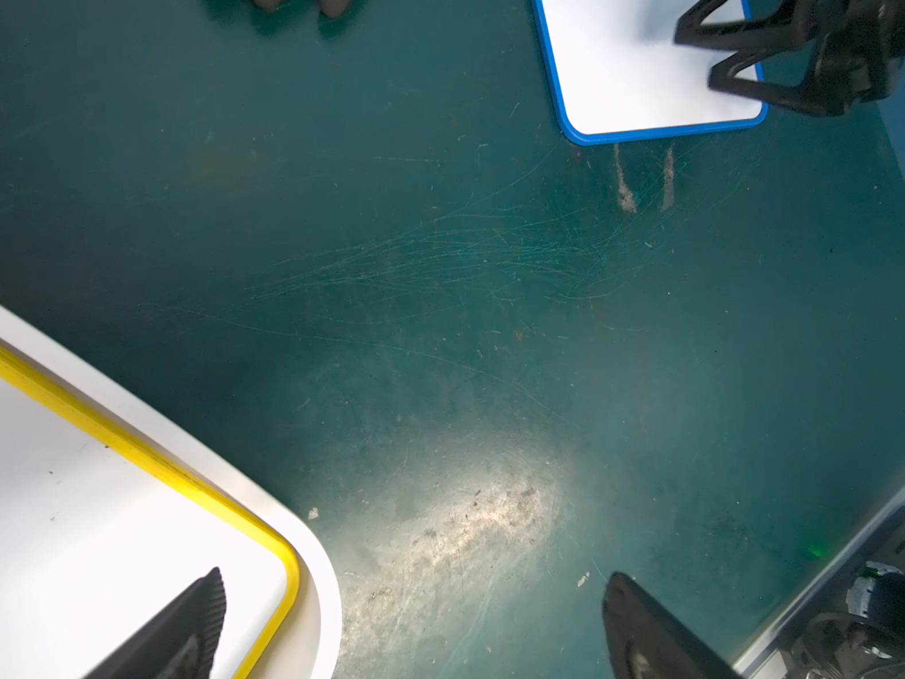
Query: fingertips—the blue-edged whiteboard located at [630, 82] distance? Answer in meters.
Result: My estimate: 0.349 m.
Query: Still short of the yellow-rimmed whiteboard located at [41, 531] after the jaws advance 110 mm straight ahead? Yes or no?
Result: No
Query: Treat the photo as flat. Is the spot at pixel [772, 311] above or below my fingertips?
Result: In the photo, the spot at pixel [772, 311] is above the fingertips.
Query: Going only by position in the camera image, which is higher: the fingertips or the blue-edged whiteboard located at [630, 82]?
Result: The blue-edged whiteboard located at [630, 82] is higher in the camera image.
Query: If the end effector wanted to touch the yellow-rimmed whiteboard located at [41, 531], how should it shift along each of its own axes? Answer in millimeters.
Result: Move 175 mm to the left, 64 mm down and 63 mm forward.
